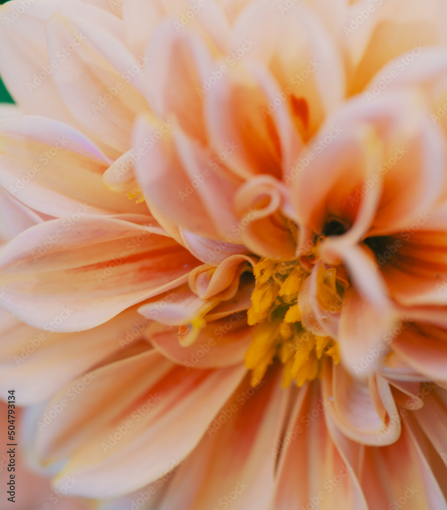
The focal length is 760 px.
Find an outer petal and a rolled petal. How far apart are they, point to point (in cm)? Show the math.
Outer petal: at (145, 431), depth ≈ 12.1 cm
Rolled petal: at (362, 407), depth ≈ 11.4 cm
Difference across the image ≈ 3.3 cm
Depth difference = 12.1 − 11.4 = 0.7 cm
Straight-line distance = √(difference across the image² + depth difference²) = √(3.3² + 0.7²) = 3.4 cm
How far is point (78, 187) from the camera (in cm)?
11.6
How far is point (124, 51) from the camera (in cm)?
10.3
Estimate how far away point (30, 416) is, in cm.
12.5
